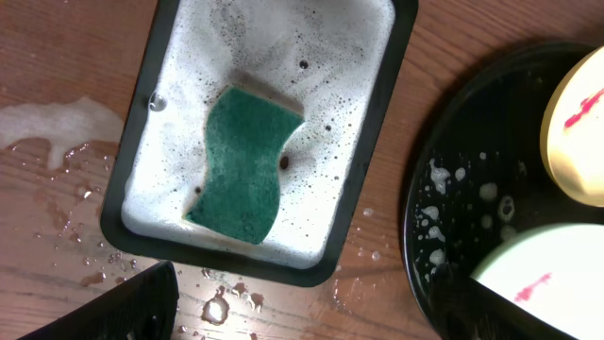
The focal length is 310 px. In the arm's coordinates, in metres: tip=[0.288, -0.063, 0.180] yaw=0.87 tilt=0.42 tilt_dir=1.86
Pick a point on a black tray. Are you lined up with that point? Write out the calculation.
Black tray: at (143, 246)
Spot straight below the gripper: (254, 190)
Error right in the picture: about -0.087 m
Error up in the picture: about -0.042 m
Picture right, in the arm's axes = (cos(yaw), sin(yaw)) = (cos(0.87), sin(0.87)) = (0.645, 0.764)
Picture up, in the arm's axes = (-sin(yaw), cos(yaw)) = (-0.764, 0.645)
Move = error right * picture right + error up * picture up = -0.087 * (0.645, 0.764) + (-0.042) * (-0.764, 0.645) = (-0.024, -0.094) m
Target = tip + move = (0.288, -0.063) + (-0.024, -0.094) = (0.264, -0.157) m
Length of the move = sqrt((-0.024)^2 + (-0.094)^2) = 0.097 m
Lined up (within 0.02 m)? 0.097 >= 0.02, so no
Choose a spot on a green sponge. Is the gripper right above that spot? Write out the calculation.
Green sponge: at (250, 126)
Spot straight below the gripper: (254, 190)
Error right in the picture: about -0.003 m
Error up in the picture: about 0.052 m
Picture right, in the arm's axes = (cos(yaw), sin(yaw)) = (cos(0.87), sin(0.87)) = (0.645, 0.764)
Picture up, in the arm's axes = (-sin(yaw), cos(yaw)) = (-0.764, 0.645)
Move = error right * picture right + error up * picture up = -0.003 * (0.645, 0.764) + 0.052 * (-0.764, 0.645) = (-0.042, 0.031) m
Target = tip + move = (0.288, -0.063) + (-0.042, 0.031) = (0.246, -0.032) m
Length of the move = sqrt((-0.042)^2 + 0.031^2) = 0.052 m
Lined up (within 0.02 m)? 0.052 >= 0.02, so no
